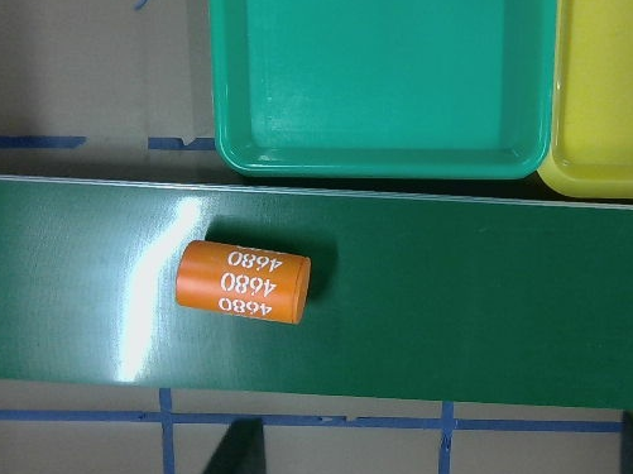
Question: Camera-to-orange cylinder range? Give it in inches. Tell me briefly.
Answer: About 15.4 in.

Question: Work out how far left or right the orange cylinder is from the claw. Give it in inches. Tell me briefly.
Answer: About 4.3 in to the left, I think.

